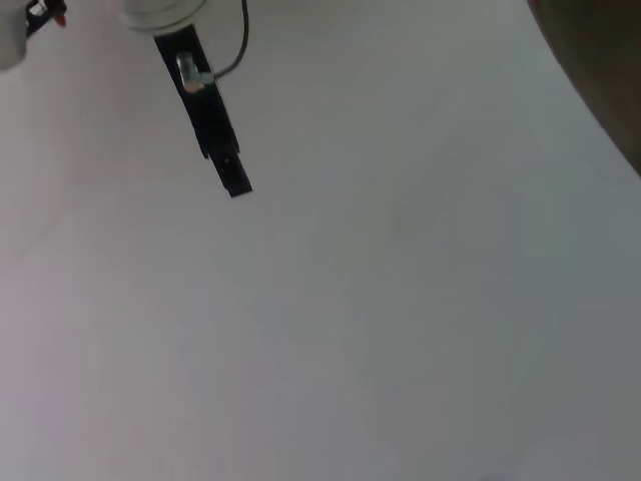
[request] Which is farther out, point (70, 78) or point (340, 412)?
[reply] The more distant is point (70, 78).
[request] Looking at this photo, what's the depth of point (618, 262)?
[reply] Roughly 373 mm.
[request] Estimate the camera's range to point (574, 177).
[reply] About 384 mm.
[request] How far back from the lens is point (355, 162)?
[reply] About 404 mm.
